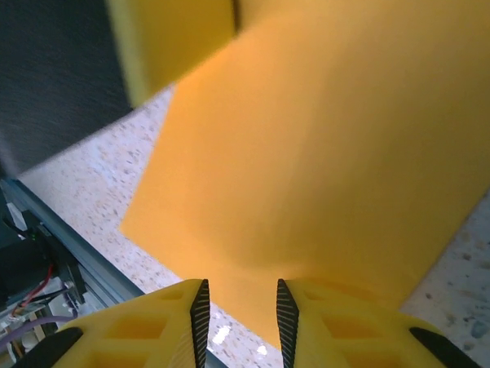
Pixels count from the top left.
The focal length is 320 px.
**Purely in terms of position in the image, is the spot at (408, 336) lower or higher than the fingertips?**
Lower

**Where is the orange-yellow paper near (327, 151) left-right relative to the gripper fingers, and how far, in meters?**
Right: 0.023 meters

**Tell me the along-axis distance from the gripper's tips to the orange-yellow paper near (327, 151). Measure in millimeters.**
Around 13 millimeters

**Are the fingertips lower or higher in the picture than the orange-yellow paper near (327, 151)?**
Lower

